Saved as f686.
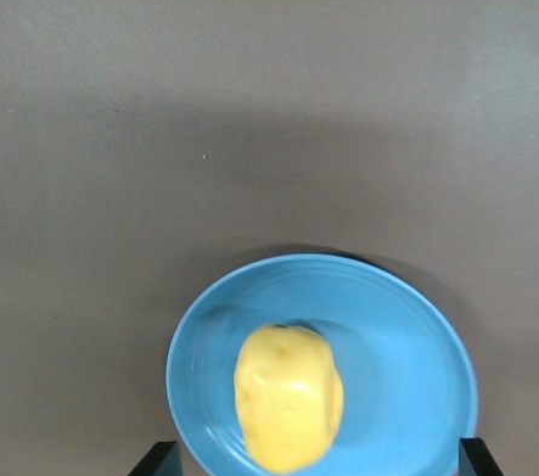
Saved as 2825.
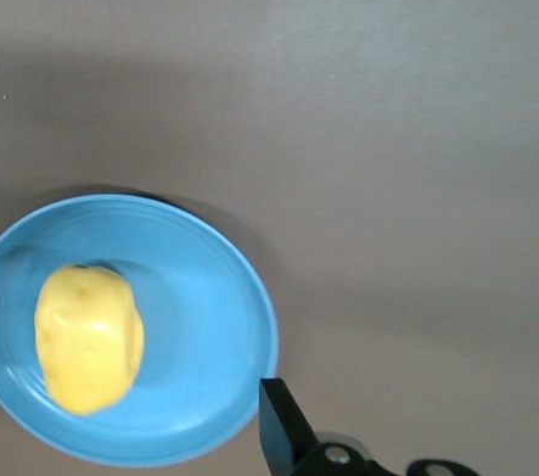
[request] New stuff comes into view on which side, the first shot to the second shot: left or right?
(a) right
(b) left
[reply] (a)
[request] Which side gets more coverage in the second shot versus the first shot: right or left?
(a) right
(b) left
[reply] (a)
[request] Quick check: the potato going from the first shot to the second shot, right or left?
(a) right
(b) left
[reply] (b)
